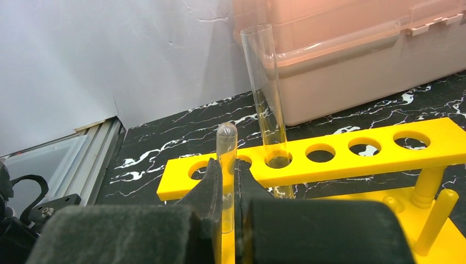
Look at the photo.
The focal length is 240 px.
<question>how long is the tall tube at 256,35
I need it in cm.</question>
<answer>10.1 cm.</answer>
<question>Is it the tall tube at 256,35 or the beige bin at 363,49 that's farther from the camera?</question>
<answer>The beige bin.</answer>
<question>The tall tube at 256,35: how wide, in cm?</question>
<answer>1.7 cm.</answer>
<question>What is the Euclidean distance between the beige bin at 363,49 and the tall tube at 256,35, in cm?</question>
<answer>22.4 cm.</answer>
